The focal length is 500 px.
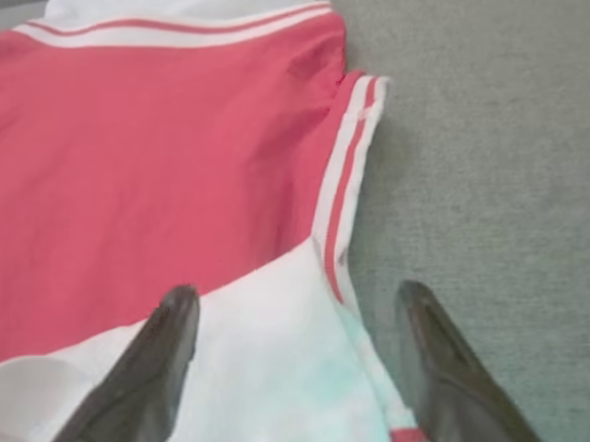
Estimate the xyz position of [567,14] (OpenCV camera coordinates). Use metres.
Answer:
(0.118, -0.089, 0.221)

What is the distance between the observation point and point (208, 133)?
0.190 meters

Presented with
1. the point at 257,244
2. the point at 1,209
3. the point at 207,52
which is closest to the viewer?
the point at 257,244

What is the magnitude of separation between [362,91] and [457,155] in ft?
0.134

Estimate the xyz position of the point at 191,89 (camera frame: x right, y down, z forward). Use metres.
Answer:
(-0.042, -0.053, 0.206)

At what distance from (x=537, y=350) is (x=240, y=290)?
0.087 meters

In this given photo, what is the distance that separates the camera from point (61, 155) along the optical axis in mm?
198

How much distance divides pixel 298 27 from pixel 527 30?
0.097 meters

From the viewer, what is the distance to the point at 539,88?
0.196m

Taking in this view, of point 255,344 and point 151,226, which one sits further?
point 151,226

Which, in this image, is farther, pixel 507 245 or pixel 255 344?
pixel 507 245

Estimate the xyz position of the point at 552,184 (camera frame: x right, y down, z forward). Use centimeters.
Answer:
(8.7, -1.2, 17.1)

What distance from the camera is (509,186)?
0.172 metres

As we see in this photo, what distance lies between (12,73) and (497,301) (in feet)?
0.729

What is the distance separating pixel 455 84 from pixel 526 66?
0.030 m

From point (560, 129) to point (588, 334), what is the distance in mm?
79

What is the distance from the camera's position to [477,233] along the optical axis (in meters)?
0.163

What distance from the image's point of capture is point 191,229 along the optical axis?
0.165m

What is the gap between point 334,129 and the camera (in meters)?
0.179

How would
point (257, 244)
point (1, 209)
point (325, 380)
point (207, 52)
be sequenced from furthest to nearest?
1. point (207, 52)
2. point (1, 209)
3. point (257, 244)
4. point (325, 380)

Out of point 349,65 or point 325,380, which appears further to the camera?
point 349,65

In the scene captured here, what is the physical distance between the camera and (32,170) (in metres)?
0.197

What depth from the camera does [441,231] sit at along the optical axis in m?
0.164
